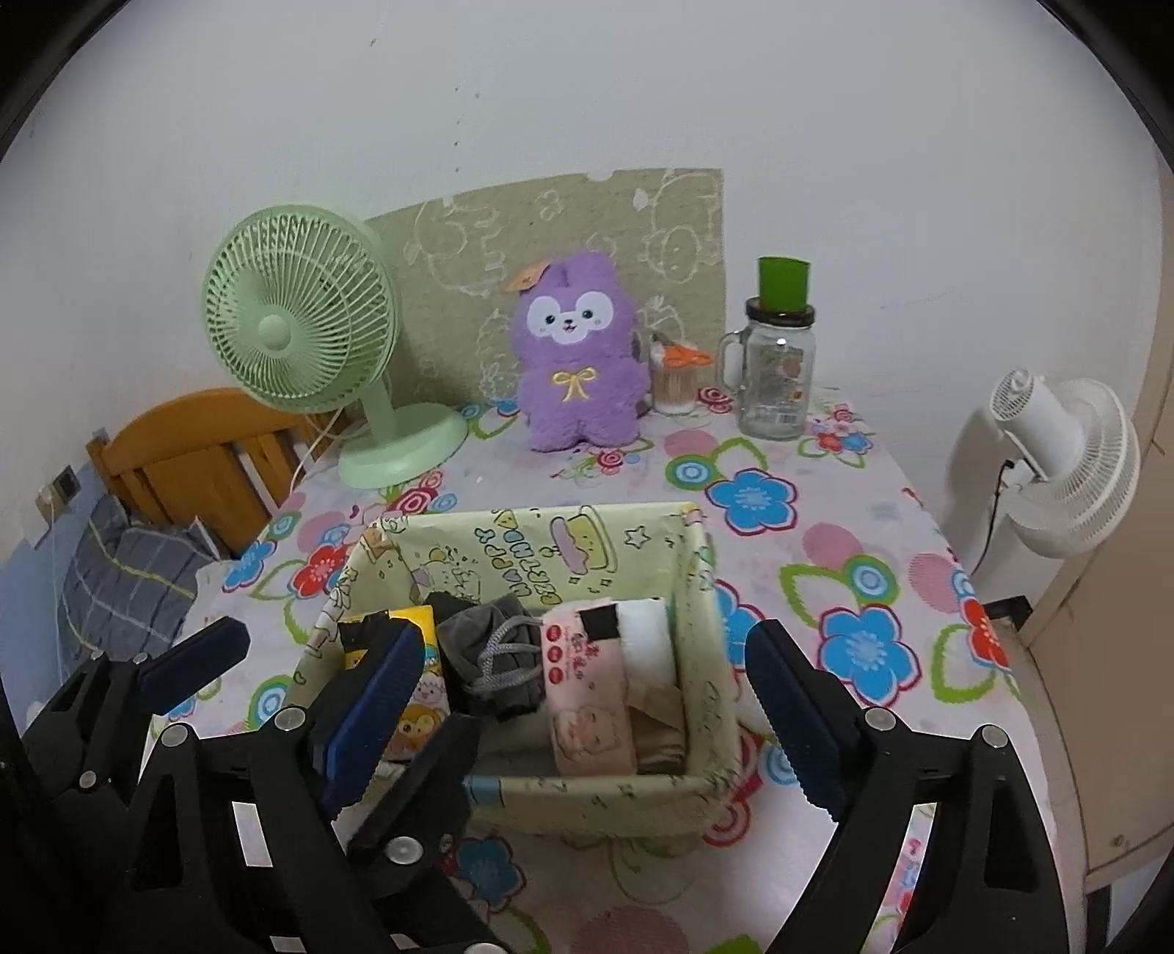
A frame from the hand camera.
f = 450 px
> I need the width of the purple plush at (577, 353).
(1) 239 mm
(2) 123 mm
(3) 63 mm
(2)
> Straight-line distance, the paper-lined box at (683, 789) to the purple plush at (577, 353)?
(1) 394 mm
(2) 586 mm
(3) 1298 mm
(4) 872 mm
(1)
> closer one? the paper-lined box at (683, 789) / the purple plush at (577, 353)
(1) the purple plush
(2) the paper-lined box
(2)
